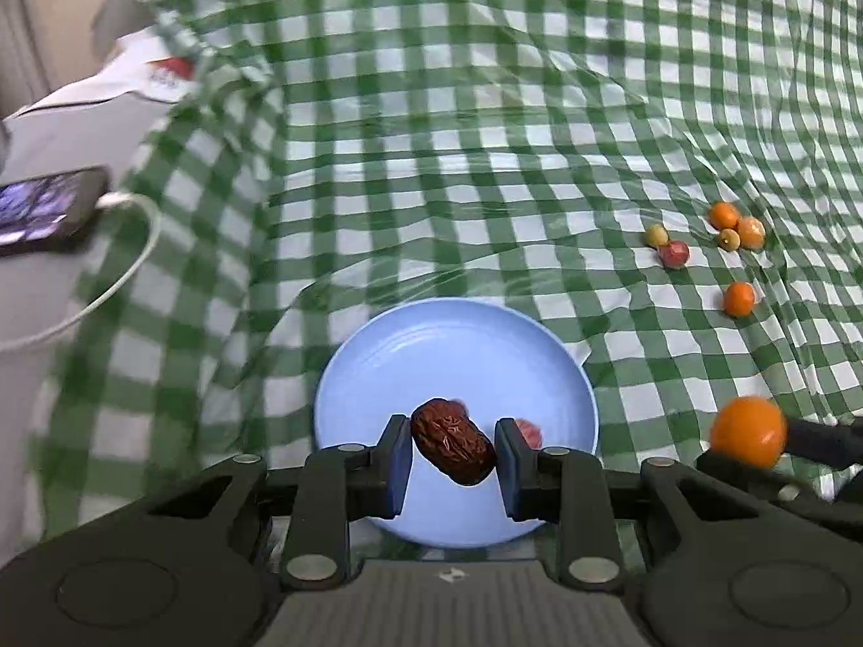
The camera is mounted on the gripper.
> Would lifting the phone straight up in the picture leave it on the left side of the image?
yes
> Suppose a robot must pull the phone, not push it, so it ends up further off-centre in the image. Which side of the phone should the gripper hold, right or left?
left
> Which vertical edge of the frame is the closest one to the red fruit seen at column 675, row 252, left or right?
right
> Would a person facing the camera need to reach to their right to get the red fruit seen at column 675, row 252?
no
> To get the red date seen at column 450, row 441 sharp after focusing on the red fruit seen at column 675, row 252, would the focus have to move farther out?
no
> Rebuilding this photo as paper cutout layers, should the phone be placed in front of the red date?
no
